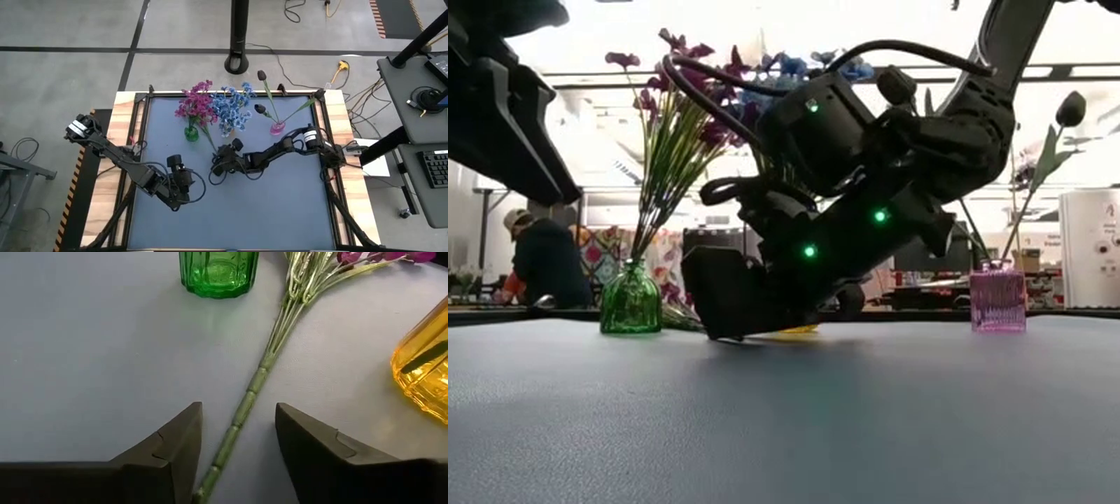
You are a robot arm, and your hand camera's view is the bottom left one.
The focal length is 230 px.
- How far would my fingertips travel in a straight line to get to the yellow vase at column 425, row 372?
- The gap is 9.1cm.
